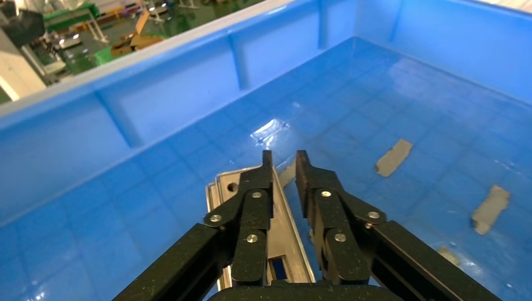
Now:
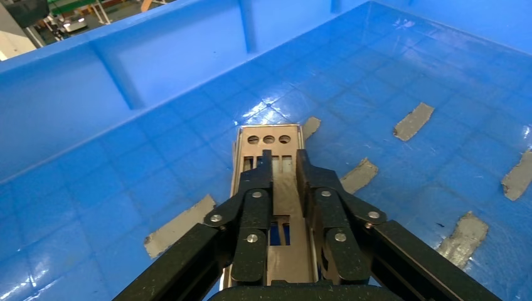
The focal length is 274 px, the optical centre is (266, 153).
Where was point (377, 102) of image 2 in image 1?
[360, 138]
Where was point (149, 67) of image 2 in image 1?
[147, 108]
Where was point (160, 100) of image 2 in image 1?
[157, 137]
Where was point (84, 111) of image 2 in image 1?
[85, 151]
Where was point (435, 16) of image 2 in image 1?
[414, 53]
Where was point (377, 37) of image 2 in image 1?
[360, 72]
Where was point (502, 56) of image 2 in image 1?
[474, 92]
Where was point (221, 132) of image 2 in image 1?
[214, 169]
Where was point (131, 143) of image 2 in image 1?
[129, 180]
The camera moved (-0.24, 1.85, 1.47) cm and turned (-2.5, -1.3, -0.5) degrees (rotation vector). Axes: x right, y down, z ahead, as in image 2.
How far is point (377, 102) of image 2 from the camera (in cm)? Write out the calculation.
Match in image 1: (360, 138)
Lens distortion: small
Without the rotation = (360, 138) rotated by (2.5, 1.3, 0.5) degrees = (368, 127)
Parallax in y = 127 - 102 = 25 px
Pixels from centre = 127 - 153 = -26 px
Depth = (focal length * move down - pixels from centre * move ahead) / parallax = (274 * 1.85 - (-26) * 1.47) / 25 = (506.9 - (-38.22)) / 25 = 545.12 / 25 = 21.8 cm
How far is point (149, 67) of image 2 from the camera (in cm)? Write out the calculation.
Match in image 1: (147, 108)
Lens distortion: small
Without the rotation = (147, 108) rotated by (2.5, 1.3, 0.5) degrees = (154, 95)
Parallax in y = 95 - 67 = 28 px
Pixels from centre = 95 - 153 = -58 px
Depth = (focal length * move down - pixels from centre * move ahead) / parallax = (274 * 1.85 - (-58) * 1.47) / 28 = (506.9 - (-85.26)) / 28 = 592.16 / 28 = 21.1 cm
